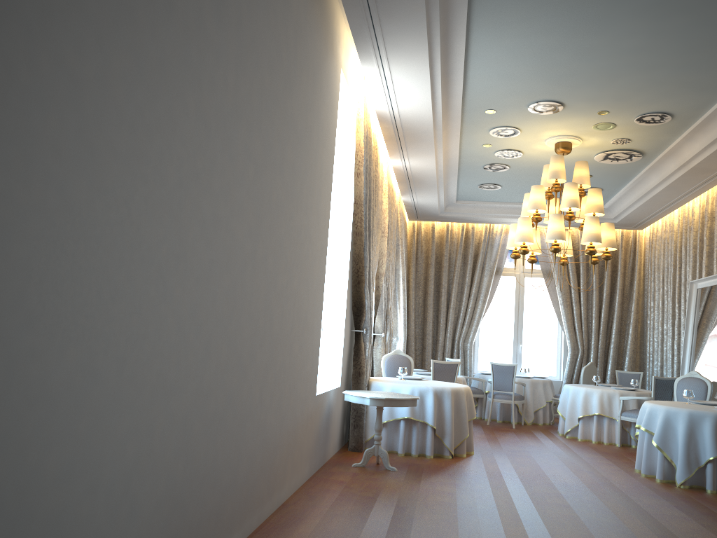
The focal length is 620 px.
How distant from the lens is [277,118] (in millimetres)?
4211

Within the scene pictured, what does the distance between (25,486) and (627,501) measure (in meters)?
5.53

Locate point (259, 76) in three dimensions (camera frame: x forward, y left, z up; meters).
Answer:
(3.79, 0.60, 1.18)

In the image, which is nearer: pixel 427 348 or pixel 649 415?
pixel 649 415

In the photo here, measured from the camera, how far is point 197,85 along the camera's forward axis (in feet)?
9.54

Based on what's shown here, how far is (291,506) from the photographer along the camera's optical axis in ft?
15.8

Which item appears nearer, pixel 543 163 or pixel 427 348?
pixel 543 163

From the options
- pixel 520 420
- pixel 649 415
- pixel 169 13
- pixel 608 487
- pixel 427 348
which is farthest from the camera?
pixel 427 348

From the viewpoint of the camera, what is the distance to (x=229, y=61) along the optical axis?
329cm

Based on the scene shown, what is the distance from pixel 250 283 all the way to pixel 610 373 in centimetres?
1092

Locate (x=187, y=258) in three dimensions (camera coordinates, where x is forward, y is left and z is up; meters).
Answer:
(2.90, 0.80, 0.05)

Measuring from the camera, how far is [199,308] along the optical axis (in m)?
3.06

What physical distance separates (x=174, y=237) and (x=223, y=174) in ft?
2.13

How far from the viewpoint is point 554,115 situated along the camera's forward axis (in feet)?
25.9

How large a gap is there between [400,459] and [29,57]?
6.17 meters

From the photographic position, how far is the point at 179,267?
2819 millimetres

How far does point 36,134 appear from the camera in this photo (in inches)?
71.5

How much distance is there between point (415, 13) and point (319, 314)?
280cm

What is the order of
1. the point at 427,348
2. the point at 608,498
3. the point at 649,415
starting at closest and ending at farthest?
1. the point at 608,498
2. the point at 649,415
3. the point at 427,348

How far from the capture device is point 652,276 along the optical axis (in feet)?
41.2

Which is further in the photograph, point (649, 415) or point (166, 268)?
point (649, 415)

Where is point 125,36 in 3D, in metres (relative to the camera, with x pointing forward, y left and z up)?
(2.27, 0.85, 0.85)

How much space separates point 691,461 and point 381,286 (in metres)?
4.94
